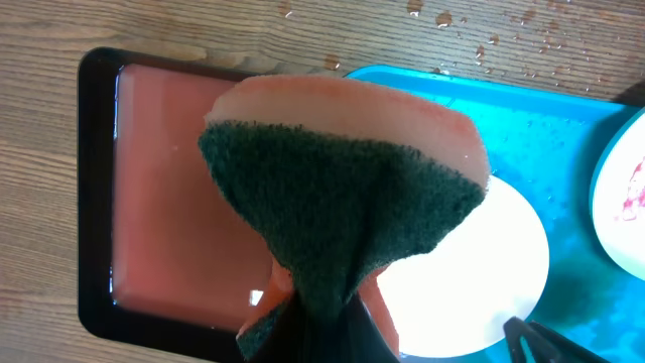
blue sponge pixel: blue sponge not found
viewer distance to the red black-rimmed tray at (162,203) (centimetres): 32
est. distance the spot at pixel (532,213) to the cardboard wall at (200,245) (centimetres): not in this picture
